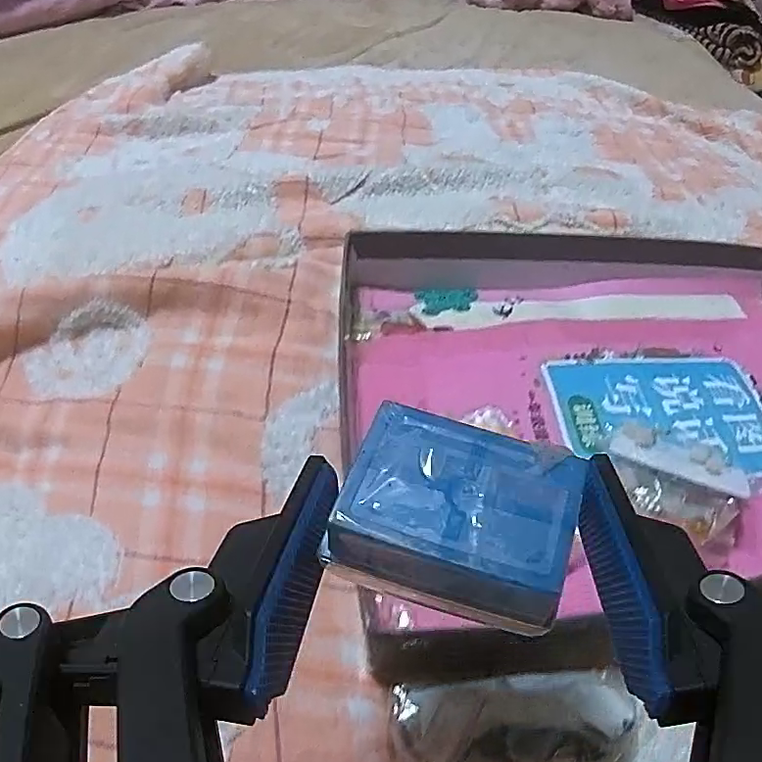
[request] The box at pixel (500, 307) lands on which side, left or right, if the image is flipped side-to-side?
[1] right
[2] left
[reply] [2] left
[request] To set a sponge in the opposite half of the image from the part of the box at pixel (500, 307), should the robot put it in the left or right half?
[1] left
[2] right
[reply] [1] left
